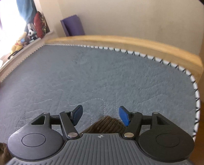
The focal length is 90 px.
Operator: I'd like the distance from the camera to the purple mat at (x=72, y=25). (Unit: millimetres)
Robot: 790
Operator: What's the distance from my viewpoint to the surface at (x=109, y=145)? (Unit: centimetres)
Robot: 4.9
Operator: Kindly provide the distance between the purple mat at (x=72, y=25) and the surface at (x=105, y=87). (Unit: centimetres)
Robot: 87.7
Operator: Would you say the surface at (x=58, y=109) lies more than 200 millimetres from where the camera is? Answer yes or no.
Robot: yes
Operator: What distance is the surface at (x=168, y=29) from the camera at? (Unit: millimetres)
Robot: 415
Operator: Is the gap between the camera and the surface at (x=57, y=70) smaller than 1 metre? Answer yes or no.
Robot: yes
